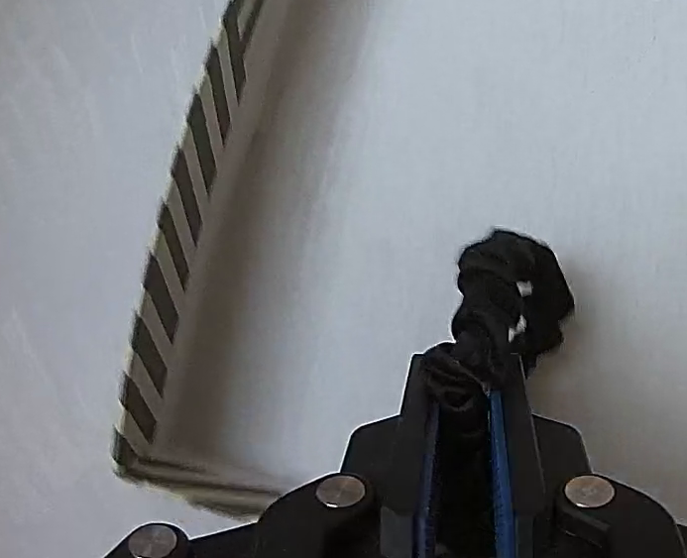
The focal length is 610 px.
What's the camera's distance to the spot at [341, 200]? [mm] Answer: 154 mm
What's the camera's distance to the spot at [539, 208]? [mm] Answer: 152 mm
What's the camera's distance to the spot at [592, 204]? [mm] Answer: 151 mm
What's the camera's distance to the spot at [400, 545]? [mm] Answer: 75 mm
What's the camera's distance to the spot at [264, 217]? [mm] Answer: 153 mm
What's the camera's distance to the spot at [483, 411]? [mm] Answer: 105 mm
